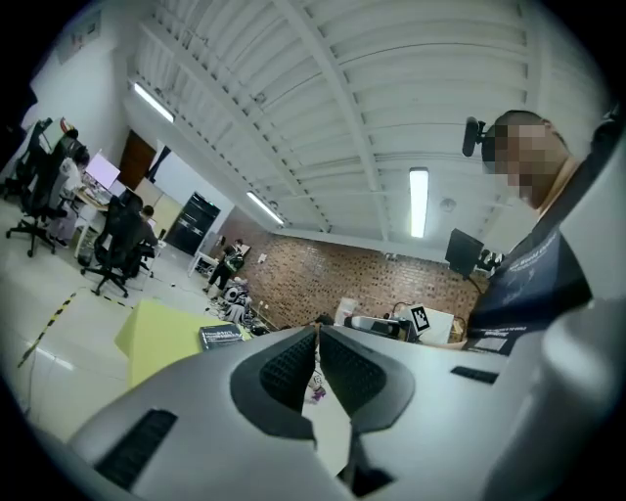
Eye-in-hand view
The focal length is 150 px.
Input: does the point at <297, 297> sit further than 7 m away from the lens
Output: No
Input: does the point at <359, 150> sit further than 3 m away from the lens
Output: No
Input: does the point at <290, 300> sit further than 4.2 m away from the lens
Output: No
